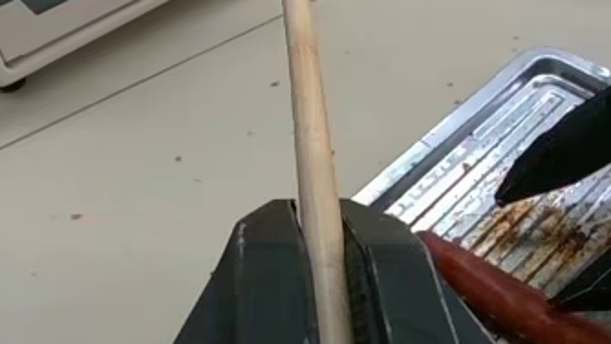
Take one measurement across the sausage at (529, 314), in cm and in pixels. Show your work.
Real size ≈ 1.9 cm
Opposite edges: (515, 339), (541, 295)
Apparent size = √((541 − 515)² + (339 − 295)²) = 51 px
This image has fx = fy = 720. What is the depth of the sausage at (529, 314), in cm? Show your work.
Depth = focal length × real size / apparent size = 720 × 1.9 / 51 = 26.8 cm
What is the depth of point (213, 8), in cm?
44.8
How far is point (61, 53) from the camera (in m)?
0.394
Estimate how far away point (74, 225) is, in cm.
34.6
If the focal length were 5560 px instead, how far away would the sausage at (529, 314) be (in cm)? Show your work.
Depth = focal length × real size / apparent size = 5560 × 1.9 / 51 = 207.1 cm
